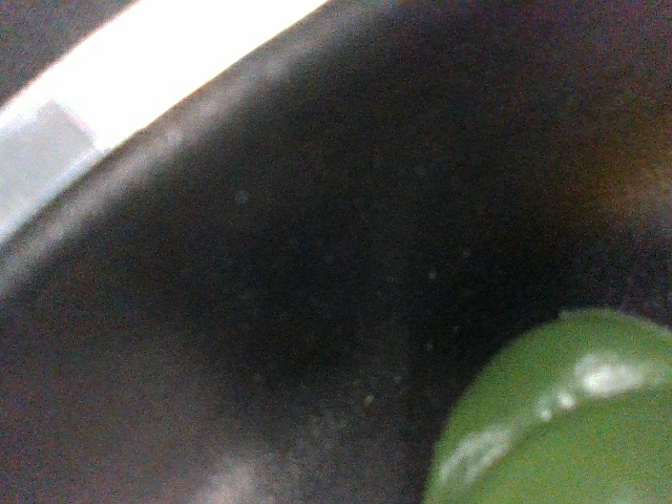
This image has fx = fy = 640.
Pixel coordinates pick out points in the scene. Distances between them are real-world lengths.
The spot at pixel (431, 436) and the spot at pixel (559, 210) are 2.8 cm apart.
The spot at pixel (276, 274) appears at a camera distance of 5.2 cm.
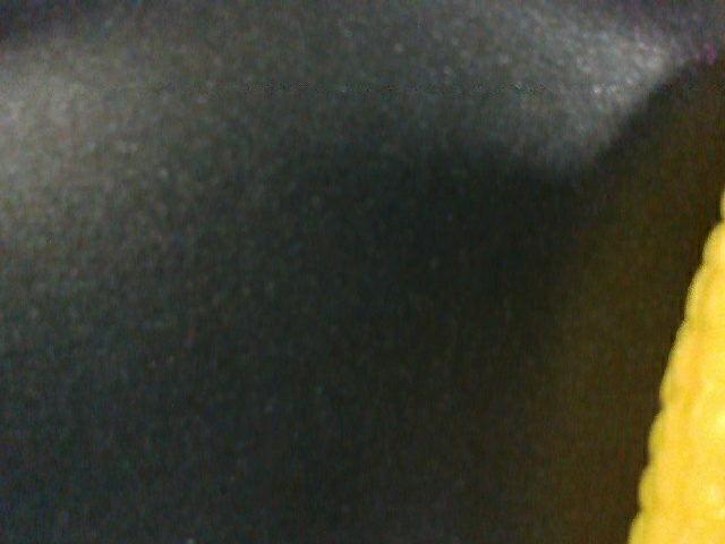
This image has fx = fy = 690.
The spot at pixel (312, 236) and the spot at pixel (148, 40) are 2.6 cm apart.
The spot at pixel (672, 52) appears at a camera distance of 6.9 cm.
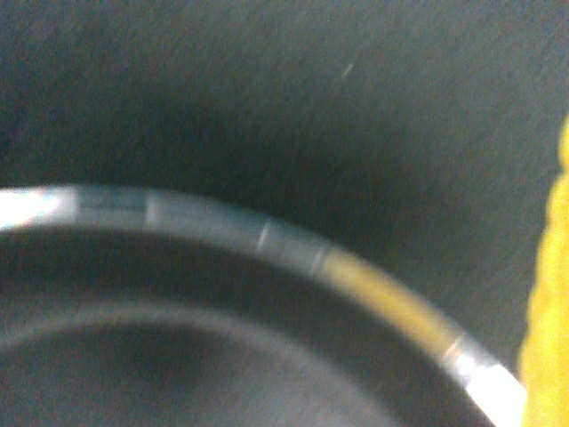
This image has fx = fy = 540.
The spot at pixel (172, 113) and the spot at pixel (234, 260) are 4.9 cm apart.
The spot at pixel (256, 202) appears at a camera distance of 14.5 cm.
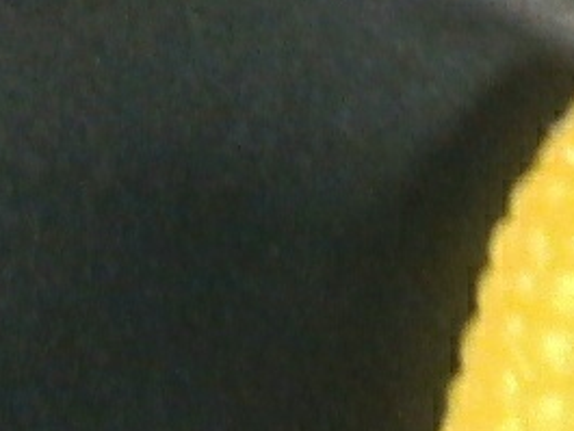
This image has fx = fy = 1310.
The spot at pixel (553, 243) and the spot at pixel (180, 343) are 4.2 cm apart.
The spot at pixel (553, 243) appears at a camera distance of 11.6 cm.
